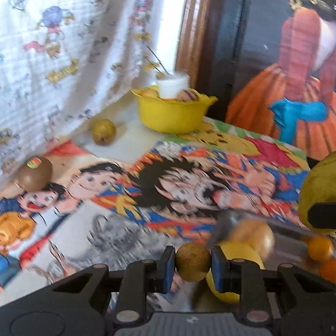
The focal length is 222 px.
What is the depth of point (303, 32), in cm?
59.6
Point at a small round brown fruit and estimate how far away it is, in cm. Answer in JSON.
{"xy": [192, 266], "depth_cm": 13.3}
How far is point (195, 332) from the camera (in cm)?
5.3
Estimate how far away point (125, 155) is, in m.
0.424
